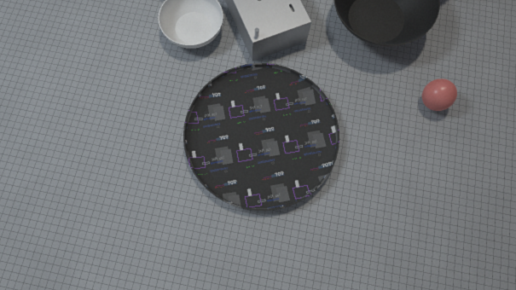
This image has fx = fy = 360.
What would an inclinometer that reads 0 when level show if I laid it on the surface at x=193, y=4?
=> 40 degrees.
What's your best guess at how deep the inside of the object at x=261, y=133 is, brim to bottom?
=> 1 cm.
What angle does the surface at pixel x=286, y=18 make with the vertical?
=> 90 degrees.
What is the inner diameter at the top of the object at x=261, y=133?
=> 20 cm.
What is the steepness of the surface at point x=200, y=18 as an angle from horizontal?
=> 1 degree.
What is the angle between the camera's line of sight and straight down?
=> 18 degrees.
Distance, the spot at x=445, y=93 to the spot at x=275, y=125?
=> 22 cm.
